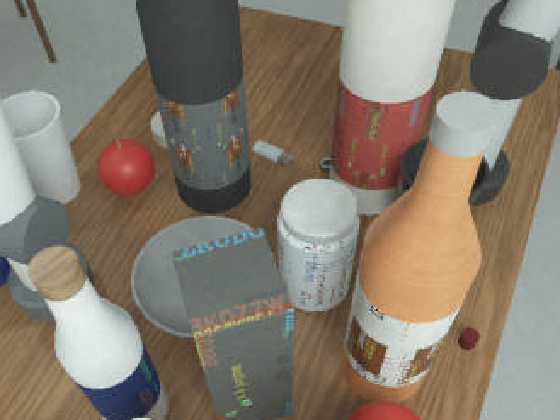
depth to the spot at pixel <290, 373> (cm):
42.7
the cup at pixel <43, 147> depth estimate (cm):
59.0
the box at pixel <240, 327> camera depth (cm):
35.0
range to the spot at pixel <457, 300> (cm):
38.1
